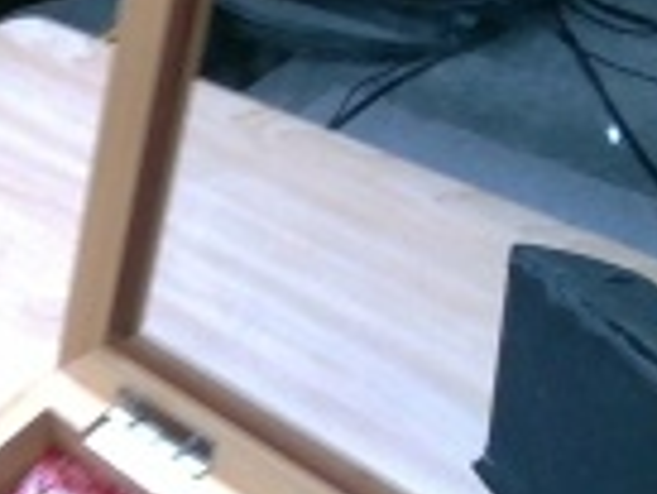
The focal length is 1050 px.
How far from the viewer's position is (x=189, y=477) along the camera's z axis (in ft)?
0.97

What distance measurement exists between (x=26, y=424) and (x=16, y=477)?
0.02m

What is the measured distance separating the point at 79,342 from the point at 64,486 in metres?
0.04

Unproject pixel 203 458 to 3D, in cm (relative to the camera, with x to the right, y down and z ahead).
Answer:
(-3.6, 6.0, 29.6)

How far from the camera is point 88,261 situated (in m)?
0.31

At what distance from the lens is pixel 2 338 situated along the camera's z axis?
43.5cm

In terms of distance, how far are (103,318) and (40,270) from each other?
0.17 m

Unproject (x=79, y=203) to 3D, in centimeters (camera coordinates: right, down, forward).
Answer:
(-12.4, -2.1, 50.5)

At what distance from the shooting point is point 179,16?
0.28 m

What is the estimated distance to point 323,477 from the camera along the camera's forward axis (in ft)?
0.92

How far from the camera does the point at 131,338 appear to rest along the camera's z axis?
1.035ft

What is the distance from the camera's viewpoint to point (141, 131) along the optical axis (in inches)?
11.45

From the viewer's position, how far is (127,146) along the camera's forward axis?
0.29m

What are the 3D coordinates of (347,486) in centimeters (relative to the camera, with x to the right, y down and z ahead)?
(0.4, 6.2, 27.7)

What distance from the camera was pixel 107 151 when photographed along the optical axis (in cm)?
29.9

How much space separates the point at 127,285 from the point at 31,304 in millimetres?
159
